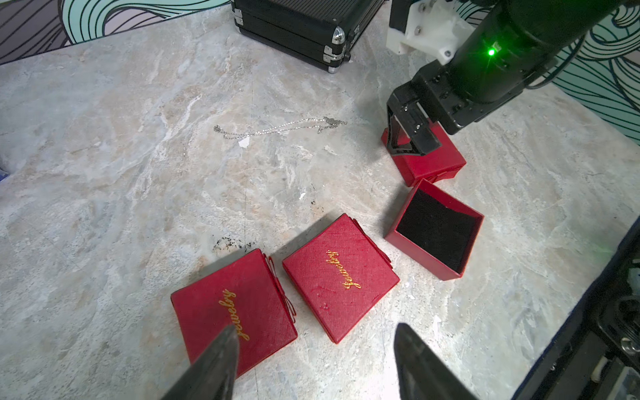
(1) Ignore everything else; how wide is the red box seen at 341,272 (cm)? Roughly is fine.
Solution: It's about 9 cm across.
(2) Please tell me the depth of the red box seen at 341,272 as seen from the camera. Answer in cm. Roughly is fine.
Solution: Approximately 22 cm.
